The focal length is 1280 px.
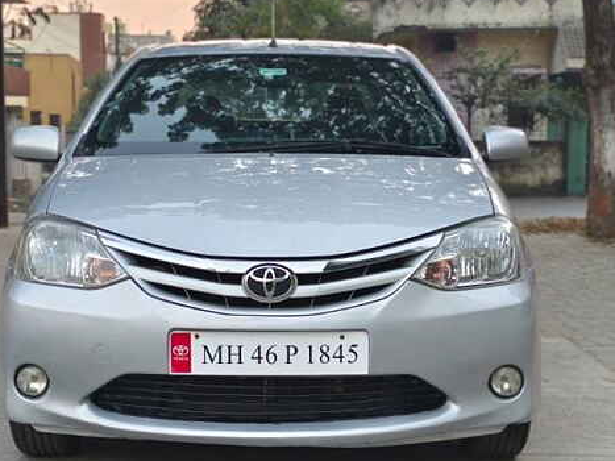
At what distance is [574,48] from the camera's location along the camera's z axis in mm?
31061

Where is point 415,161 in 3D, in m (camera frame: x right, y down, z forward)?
(0.40, -0.26, 4.78)

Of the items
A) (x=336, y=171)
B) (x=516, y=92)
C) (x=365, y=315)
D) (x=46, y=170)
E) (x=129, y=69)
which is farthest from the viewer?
(x=46, y=170)

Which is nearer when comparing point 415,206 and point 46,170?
point 415,206

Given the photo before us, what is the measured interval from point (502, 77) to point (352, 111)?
24.4 metres

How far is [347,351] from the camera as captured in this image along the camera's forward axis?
390 cm

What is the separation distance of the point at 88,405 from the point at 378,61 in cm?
233

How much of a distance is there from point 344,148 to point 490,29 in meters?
28.2

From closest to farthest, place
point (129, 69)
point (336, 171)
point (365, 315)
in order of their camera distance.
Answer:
point (365, 315), point (336, 171), point (129, 69)

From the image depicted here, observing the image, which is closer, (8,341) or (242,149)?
(8,341)

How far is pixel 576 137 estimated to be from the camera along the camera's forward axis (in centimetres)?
2833

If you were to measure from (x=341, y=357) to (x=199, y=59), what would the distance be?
2124 mm

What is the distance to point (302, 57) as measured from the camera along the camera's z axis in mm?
5623

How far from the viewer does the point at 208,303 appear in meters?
3.92

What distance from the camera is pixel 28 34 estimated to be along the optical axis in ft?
88.4

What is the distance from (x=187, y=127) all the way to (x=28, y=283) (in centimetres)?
124

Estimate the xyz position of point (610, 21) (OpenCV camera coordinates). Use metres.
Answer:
(3.40, -2.34, 14.47)

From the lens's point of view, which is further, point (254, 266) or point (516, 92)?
point (516, 92)

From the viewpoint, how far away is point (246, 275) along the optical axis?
12.8 ft

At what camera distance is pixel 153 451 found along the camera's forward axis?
15.7 feet

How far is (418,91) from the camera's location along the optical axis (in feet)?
17.9

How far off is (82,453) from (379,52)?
2.25 m

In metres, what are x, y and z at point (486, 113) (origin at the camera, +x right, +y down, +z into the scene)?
(4.26, -2.77, 30.62)
